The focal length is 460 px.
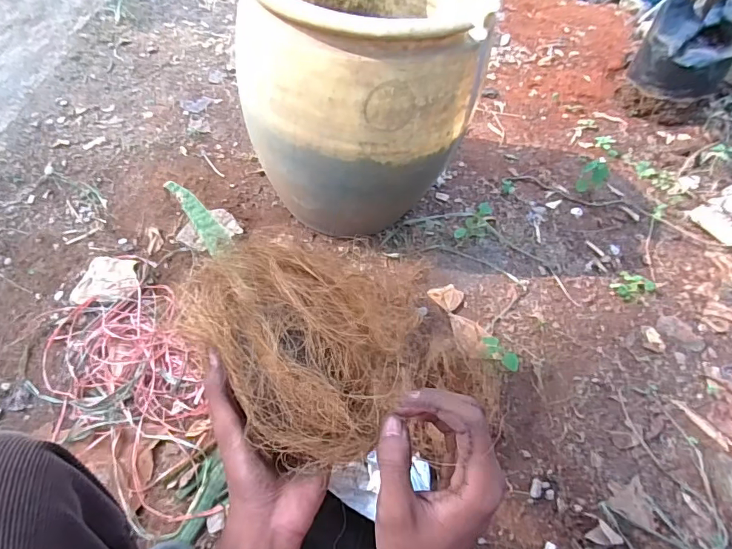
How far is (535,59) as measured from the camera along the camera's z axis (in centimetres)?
164.0

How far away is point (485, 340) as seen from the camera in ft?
2.931

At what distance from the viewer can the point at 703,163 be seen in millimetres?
1356

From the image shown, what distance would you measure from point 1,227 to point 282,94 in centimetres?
73.7

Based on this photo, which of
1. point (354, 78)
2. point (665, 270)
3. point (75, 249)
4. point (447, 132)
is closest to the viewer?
point (354, 78)

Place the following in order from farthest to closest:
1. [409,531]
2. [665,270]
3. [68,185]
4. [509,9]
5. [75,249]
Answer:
[509,9]
[665,270]
[68,185]
[75,249]
[409,531]

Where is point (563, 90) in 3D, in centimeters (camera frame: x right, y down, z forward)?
(61.8, -58.7, 154.0)

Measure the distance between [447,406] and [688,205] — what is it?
128.3 centimetres

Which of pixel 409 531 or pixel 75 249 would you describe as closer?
pixel 409 531

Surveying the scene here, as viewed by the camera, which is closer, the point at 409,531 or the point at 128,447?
the point at 409,531

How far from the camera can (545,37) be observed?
1712mm

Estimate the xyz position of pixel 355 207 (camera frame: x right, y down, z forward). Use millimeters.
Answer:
(-27, -131, 900)

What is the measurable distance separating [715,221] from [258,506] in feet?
4.349

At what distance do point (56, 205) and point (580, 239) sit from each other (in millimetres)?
1248

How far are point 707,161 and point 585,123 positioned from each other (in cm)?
32.2

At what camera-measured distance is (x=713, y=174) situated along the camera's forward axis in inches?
52.42

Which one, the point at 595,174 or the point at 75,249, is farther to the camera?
the point at 595,174

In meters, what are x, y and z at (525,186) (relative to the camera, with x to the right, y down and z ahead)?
(0.403, -0.229, 1.236)

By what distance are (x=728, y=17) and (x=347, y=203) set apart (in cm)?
122.9

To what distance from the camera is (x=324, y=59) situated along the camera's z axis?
66.3 cm

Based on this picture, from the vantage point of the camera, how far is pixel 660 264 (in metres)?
1.171

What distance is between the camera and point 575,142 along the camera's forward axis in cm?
138.0

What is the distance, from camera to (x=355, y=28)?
0.634 metres
